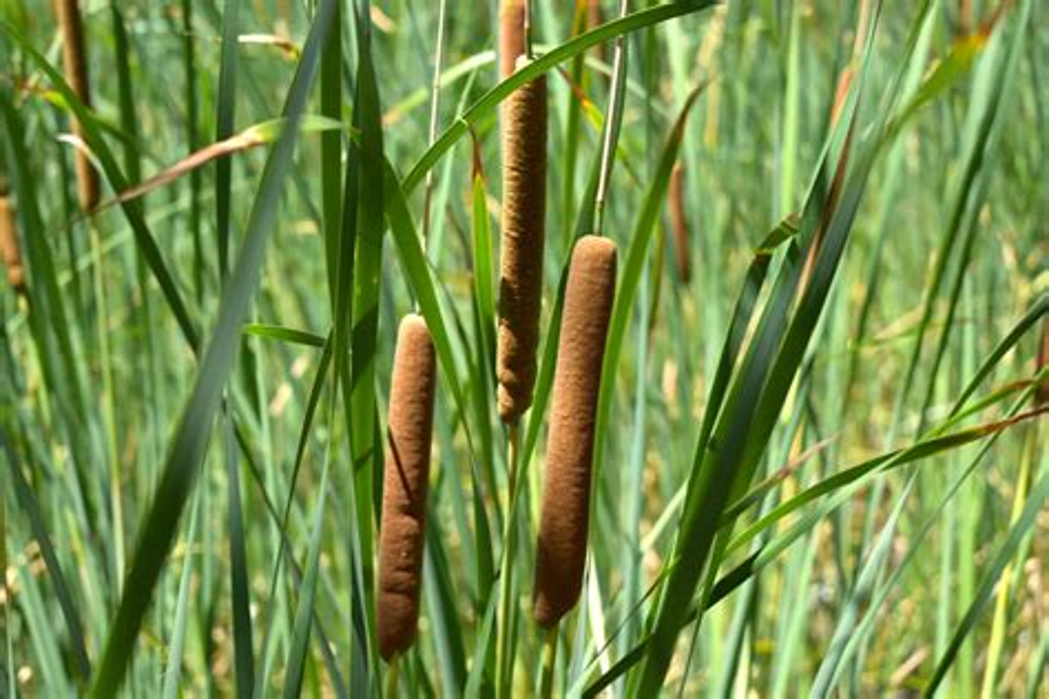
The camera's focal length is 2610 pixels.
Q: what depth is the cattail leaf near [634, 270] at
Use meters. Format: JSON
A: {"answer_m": 1.21}
